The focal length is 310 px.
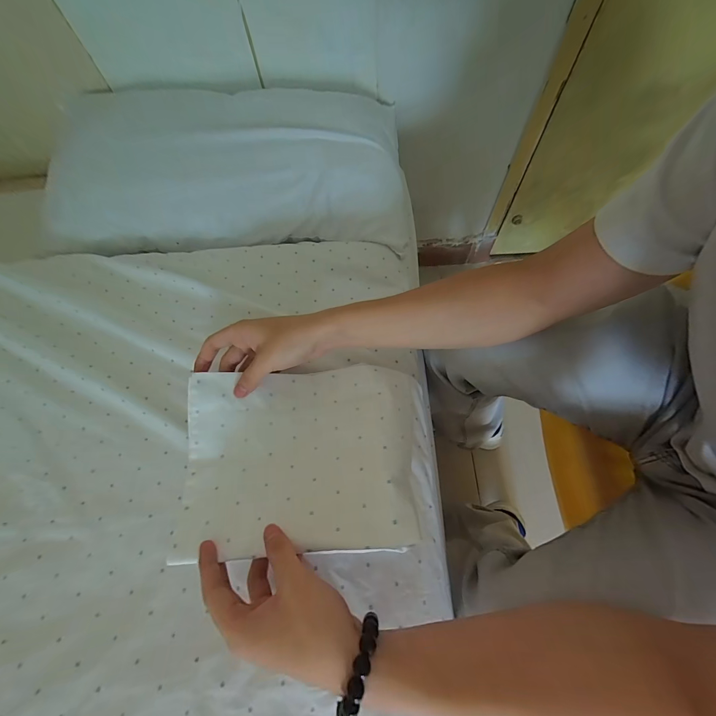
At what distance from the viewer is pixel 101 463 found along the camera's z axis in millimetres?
374

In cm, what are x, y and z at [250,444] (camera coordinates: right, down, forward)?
(-12.3, 10.0, 35.8)

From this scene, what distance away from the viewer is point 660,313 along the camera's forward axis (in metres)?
0.391

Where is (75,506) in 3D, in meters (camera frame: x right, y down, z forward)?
(-0.319, 0.168, 0.352)

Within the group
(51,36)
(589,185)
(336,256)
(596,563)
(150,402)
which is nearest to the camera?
(596,563)

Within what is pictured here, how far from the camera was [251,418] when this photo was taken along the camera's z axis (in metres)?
0.364

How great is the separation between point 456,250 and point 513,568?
1.035 metres

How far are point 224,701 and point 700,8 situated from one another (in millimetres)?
1257

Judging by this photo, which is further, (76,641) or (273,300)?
(273,300)

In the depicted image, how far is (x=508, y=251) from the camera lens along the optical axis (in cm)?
118.3

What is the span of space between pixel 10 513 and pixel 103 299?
0.942 feet

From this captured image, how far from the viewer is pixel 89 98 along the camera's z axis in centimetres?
63.4

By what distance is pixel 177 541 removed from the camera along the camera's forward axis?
0.308m

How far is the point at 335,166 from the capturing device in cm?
49.5

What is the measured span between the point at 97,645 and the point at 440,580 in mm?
336

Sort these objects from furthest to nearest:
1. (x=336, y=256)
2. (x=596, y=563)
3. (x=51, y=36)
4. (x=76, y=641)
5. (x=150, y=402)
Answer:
(x=51, y=36) > (x=336, y=256) > (x=150, y=402) > (x=596, y=563) > (x=76, y=641)

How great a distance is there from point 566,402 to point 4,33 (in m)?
1.119

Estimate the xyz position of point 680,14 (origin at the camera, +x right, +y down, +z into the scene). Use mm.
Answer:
(608, -647, 588)

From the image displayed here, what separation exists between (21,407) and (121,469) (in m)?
0.168

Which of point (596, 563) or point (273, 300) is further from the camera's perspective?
point (273, 300)

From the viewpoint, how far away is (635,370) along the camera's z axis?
0.402 metres

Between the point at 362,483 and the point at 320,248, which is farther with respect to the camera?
the point at 320,248

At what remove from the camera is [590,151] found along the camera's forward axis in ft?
2.694
